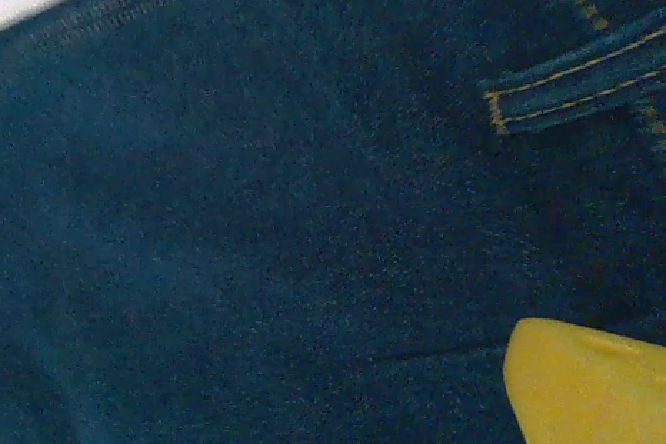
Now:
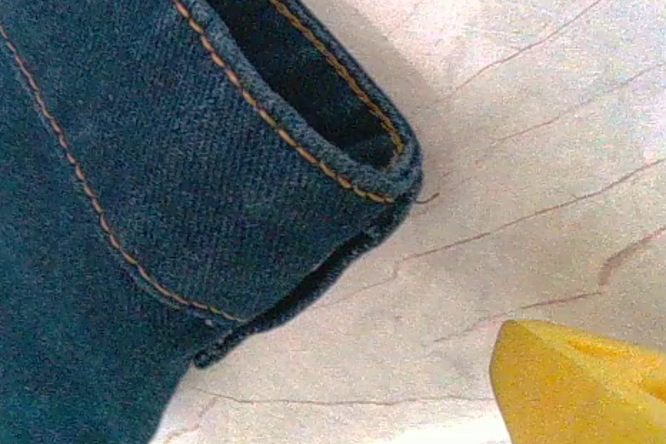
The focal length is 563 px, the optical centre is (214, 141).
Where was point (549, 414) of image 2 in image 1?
on the gripper
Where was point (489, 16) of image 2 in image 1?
out of view
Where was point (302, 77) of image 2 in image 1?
out of view
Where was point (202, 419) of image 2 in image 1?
out of view
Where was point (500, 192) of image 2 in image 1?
out of view
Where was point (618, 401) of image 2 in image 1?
on the gripper
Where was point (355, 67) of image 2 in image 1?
out of view
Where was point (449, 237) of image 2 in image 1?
out of view
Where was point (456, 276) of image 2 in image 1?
out of view
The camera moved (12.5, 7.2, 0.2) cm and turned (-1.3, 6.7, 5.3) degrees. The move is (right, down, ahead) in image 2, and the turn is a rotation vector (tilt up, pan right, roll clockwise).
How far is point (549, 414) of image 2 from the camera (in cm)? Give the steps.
In image 1: it moves with the camera, so can't triangulate
Depth ≈ 7.8 cm
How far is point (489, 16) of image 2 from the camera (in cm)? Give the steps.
In image 1: out of view, so can't triangulate
Depth ≈ 9.6 cm
